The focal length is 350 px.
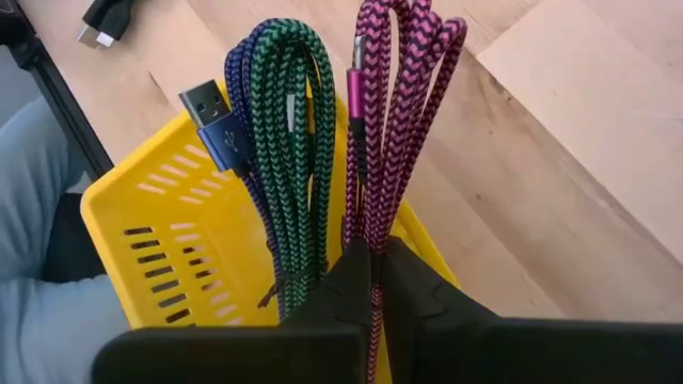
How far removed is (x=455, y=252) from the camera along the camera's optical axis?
0.522ft

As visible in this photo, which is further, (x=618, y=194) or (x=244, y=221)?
(x=244, y=221)

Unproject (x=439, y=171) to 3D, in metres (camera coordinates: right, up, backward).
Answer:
(0.047, 0.011, -0.163)

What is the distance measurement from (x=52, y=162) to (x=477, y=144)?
79.9 centimetres

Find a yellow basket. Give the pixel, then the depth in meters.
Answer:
(160, 230), 0.169 meters

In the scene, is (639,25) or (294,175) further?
(639,25)

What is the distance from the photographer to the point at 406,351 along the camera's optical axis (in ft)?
0.234

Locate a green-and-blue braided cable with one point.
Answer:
(284, 127)

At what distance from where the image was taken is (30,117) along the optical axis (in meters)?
0.631

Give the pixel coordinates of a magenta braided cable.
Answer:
(400, 107)

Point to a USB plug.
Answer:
(211,121)

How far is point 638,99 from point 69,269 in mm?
846

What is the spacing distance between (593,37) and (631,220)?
0.258ft

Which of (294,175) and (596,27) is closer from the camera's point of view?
(294,175)

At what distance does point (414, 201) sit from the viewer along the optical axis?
0.166 meters

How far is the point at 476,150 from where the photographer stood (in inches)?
6.24

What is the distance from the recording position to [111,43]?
0.216 meters

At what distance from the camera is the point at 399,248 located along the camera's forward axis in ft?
0.318

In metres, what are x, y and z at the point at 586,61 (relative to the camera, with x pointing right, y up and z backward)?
(0.106, 0.057, -0.147)

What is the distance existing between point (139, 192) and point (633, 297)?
211 mm

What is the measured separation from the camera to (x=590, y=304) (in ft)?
0.466
